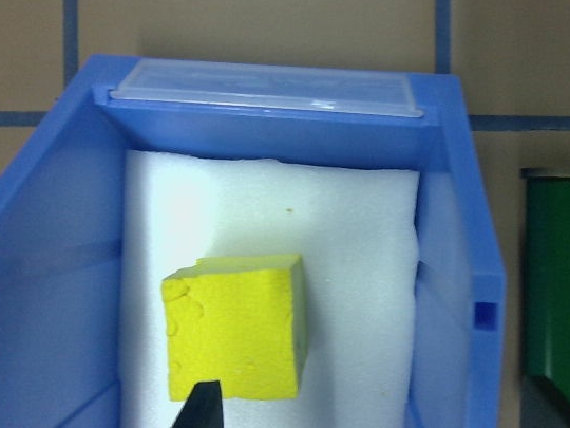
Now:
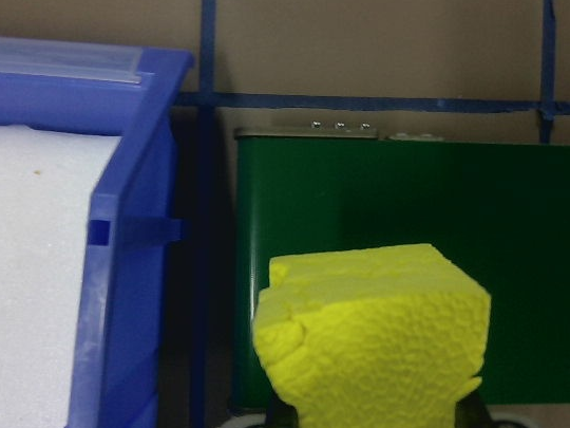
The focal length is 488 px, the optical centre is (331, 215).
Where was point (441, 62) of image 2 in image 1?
out of view
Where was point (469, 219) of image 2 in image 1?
out of view
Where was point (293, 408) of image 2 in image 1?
moved
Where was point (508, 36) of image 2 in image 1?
out of view
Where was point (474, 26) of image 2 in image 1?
out of view
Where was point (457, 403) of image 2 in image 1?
on the gripper
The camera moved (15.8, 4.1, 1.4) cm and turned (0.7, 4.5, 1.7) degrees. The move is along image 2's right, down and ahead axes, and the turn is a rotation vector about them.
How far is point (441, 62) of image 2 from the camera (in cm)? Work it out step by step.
In image 1: out of view, so can't triangulate
Depth by eye ≈ 30.7 cm
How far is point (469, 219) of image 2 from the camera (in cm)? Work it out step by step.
In image 1: out of view, so can't triangulate
Depth by eye ≈ 24.5 cm
